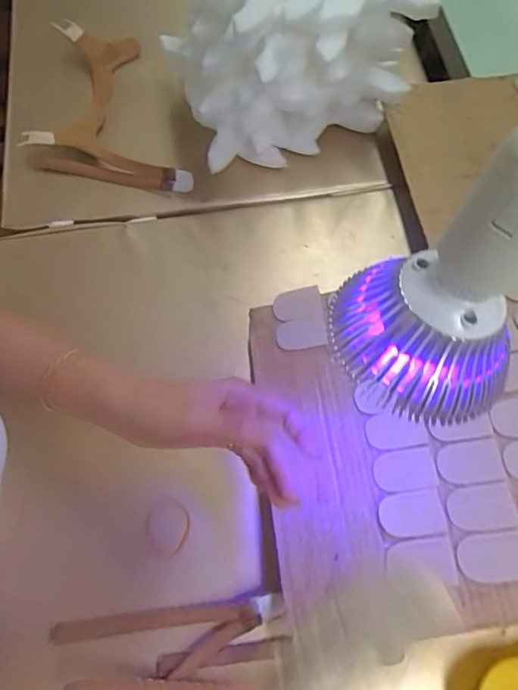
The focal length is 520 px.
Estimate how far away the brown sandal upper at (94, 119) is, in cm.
61.6
